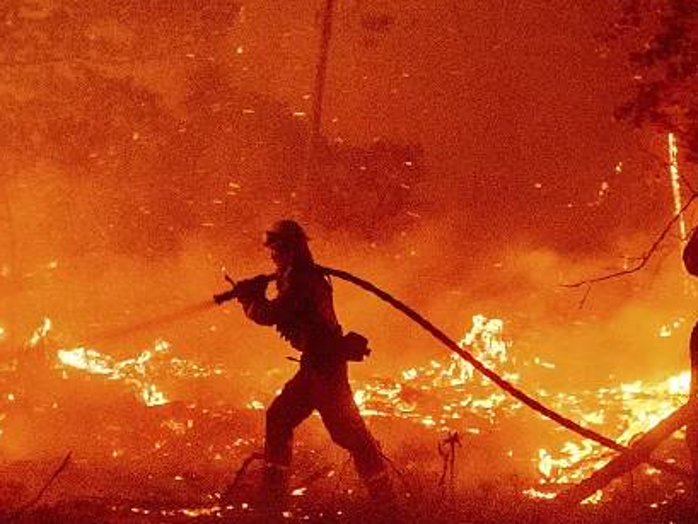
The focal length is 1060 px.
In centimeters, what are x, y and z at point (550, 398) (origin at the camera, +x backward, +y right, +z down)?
(-1591, 303, 204)

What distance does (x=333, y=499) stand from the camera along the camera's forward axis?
8.11 meters

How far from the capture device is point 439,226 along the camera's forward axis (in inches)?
952

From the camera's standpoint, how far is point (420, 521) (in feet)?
22.1

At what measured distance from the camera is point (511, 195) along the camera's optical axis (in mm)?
25120

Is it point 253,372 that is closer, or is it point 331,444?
point 331,444

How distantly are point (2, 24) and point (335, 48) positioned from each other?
10.2m

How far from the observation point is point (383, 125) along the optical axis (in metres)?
27.7

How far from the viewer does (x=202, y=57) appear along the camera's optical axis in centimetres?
2444

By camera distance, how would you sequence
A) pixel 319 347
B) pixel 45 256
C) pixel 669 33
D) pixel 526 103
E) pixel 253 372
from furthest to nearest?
pixel 526 103 → pixel 45 256 → pixel 253 372 → pixel 669 33 → pixel 319 347

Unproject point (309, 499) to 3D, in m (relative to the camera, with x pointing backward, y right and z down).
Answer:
(-8.25, -0.30, 1.81)

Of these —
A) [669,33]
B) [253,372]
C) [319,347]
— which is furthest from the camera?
[253,372]

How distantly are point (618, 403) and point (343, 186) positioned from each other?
840 cm

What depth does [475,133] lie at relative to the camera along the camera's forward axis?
26824 millimetres

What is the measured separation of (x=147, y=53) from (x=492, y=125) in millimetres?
8891

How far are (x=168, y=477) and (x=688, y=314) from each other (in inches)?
439

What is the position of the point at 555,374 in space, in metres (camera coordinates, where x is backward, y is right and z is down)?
(-17.99, 3.51, 1.90)

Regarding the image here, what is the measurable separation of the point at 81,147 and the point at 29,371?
491 cm

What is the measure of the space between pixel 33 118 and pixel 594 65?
13.8m

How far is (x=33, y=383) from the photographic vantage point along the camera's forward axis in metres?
17.0

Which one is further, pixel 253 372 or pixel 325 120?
pixel 325 120

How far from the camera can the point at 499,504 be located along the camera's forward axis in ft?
24.8

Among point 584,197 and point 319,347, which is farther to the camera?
point 584,197
